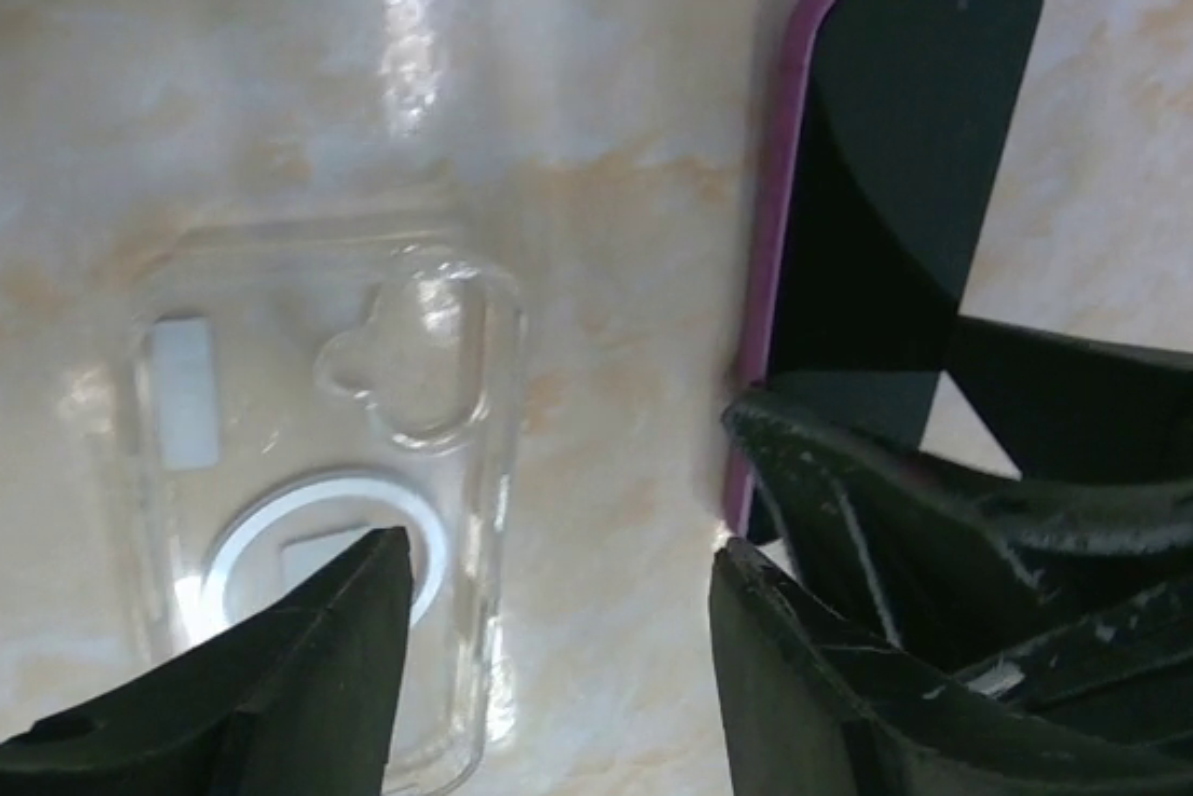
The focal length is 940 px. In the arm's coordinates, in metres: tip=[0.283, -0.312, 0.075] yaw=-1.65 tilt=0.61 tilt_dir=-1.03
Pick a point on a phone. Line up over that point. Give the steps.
Phone: at (909, 42)
Where the gripper would land: (408, 402)
Offset right in the picture ≈ 0.114 m
Offset up in the picture ≈ 0.065 m
Picture right, in the arm's axes = (cos(yaw), sin(yaw)) = (cos(-1.65), sin(-1.65)) = (-0.079, -0.997)
Picture up, in the arm's axes = (-sin(yaw), cos(yaw)) = (0.997, -0.079)
Move = offset right · picture right + offset up · picture up = 0.114 · (-0.079, -0.997) + 0.065 · (0.997, -0.079) = (0.056, -0.119) m
Goal = tip + move = (0.283, -0.312) + (0.056, -0.119) = (0.339, -0.431) m
Distance to move = √(0.056² + (-0.119)²) = 0.132 m
Lined up before the move (within 0.02 m)? 0.132 ≥ 0.02, so no
